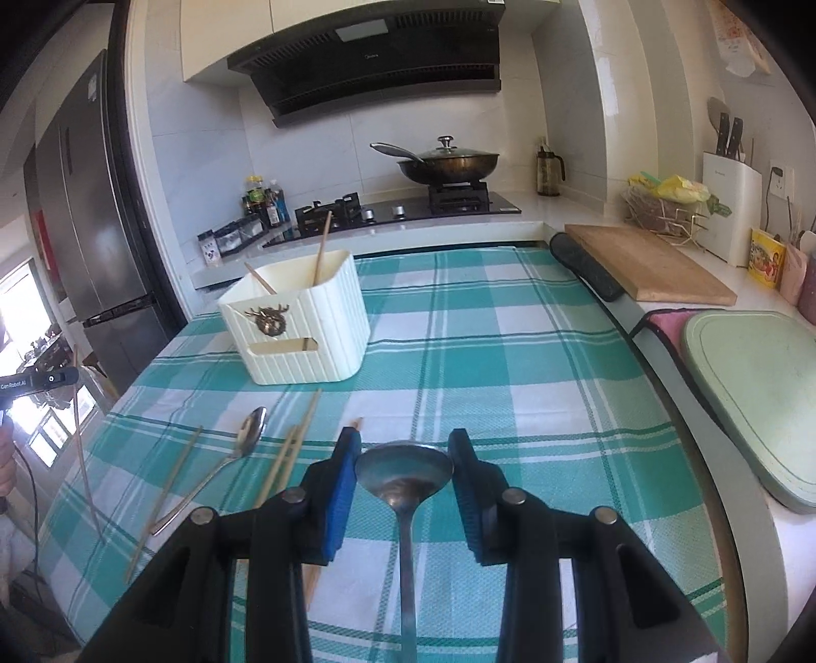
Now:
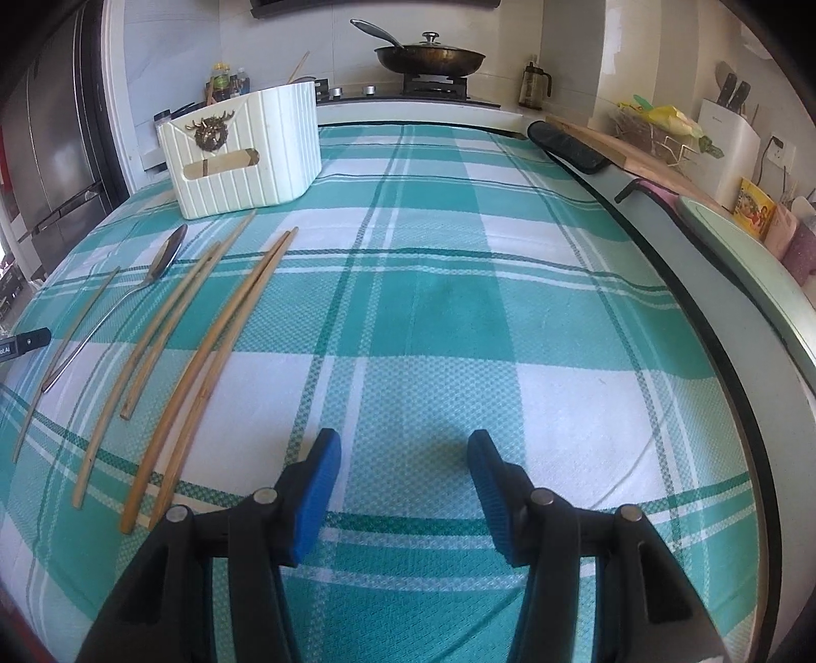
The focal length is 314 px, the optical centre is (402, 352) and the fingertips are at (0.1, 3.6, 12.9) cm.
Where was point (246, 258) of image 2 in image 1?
[324, 447]
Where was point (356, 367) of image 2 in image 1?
[420, 550]
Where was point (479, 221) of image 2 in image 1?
[509, 396]
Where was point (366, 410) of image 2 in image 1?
[428, 578]
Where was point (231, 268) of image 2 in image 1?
[314, 456]
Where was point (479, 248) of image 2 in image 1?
[508, 432]
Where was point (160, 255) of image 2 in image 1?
[245, 430]
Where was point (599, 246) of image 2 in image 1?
[611, 396]
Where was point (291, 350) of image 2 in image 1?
[375, 537]
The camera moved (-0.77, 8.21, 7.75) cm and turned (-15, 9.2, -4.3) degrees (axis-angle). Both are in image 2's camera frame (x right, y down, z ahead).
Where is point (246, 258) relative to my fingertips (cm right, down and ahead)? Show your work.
In image 1: (324, 447)
Lens distortion: too large to triangulate
Depth by eye ≈ 21.4 cm
Right of the camera ≈ -12.1 cm
Down from the camera ≈ -7.3 cm
From the fingertips = (right, down, depth) − fingertips = (-12.1, -7.3, 21.4) − (0.1, 3.6, 12.9) = (-12.2, -10.9, 8.5) cm
Would the fingertips close on that exact spot? no
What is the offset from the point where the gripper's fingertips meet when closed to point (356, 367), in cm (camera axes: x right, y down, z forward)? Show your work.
In image 1: (420, 550)
Lens distortion: too large to triangulate
Depth by eye ≈ 15.0 cm
Right of the camera = (x − centre x) × depth / focal length = (356 − 402) × 15.0 / 314 = -2.2 cm
Down from the camera = (y − centre y) × depth / focal length = (367 − 352) × 15.0 / 314 = 0.7 cm
From the fingertips = (right, down, depth) − fingertips = (-2.2, 0.7, 15.0) − (0.1, 3.6, 12.9) = (-2.3, -2.9, 2.1) cm
Would the fingertips close on that exact spot? no
